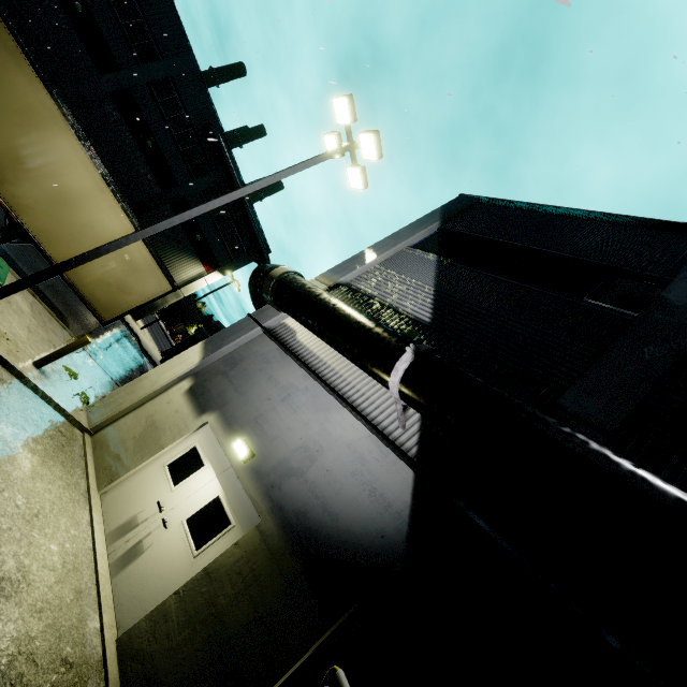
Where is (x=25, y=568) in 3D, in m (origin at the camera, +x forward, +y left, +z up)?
(4.45, 4.13, -2.92)

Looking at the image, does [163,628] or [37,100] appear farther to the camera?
[37,100]

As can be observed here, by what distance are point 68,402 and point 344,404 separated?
6.74 m

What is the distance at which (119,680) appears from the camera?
4660 millimetres

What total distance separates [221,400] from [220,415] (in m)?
0.49

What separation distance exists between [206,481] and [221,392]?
2.37m

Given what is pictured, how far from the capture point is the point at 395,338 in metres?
6.21

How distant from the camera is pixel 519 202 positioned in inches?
487

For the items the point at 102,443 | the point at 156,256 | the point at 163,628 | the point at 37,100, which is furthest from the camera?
the point at 156,256

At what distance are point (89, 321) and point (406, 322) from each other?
632 inches

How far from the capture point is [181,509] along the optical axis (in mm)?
6480

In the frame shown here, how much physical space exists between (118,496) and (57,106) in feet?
33.7

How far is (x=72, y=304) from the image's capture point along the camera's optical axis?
15.8m

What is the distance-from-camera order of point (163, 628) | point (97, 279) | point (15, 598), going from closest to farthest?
point (15, 598), point (163, 628), point (97, 279)

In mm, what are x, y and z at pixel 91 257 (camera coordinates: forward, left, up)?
(7527, 5516, 1894)

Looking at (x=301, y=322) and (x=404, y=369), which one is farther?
(x=301, y=322)

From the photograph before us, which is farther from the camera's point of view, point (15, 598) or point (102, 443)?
point (102, 443)

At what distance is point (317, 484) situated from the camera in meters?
6.15

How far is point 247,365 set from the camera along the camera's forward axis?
30.1ft

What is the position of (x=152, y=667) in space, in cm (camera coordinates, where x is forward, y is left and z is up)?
(468, 259, -441)

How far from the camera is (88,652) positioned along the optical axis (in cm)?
455

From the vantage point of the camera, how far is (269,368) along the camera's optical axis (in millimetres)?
8875

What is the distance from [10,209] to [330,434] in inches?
429
